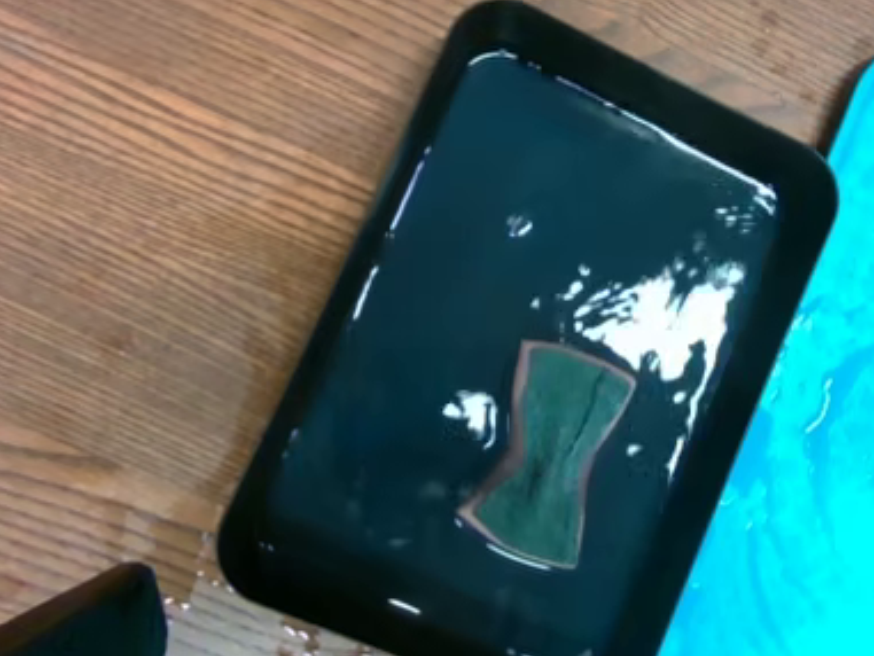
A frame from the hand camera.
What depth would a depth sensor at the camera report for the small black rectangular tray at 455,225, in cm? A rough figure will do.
34 centimetres
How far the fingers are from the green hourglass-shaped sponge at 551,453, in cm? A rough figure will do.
23 centimetres
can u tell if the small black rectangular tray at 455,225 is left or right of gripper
left
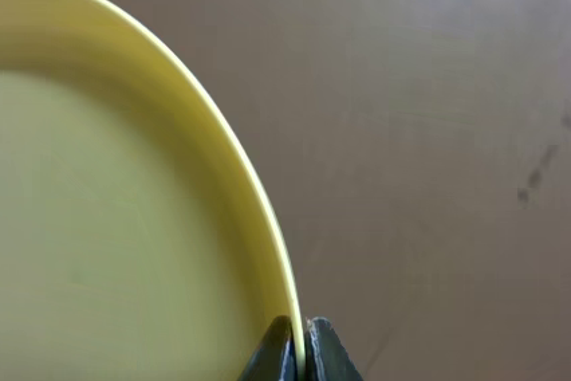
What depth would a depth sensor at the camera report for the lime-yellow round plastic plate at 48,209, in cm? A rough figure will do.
14 centimetres
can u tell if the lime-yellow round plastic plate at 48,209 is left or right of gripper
left
